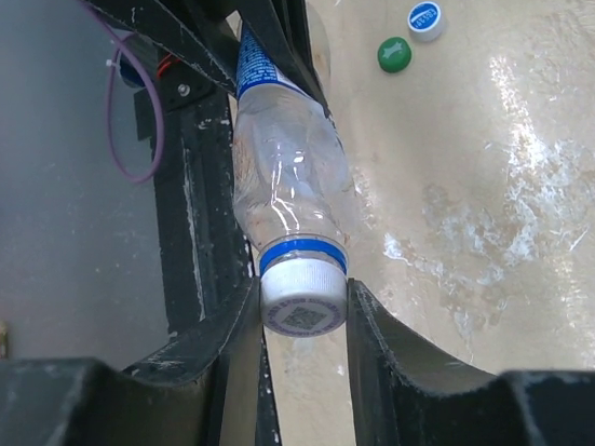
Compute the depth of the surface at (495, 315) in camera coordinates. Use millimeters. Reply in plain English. Seen from the camera, the surface at (495, 315) lies at a depth of 322mm.
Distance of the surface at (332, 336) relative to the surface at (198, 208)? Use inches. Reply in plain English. The distance of the surface at (198, 208) from the surface at (332, 336) is about 7.8in.
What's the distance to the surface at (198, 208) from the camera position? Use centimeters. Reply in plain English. In camera coordinates, the surface at (198, 208) has a depth of 46.2cm.
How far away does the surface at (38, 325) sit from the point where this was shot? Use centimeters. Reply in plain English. Measured from the camera, the surface at (38, 325) is 54.7cm away.
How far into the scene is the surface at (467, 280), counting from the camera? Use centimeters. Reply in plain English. Seen from the camera, the surface at (467, 280) lies at a depth of 33.5cm.
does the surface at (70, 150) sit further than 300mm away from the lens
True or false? true
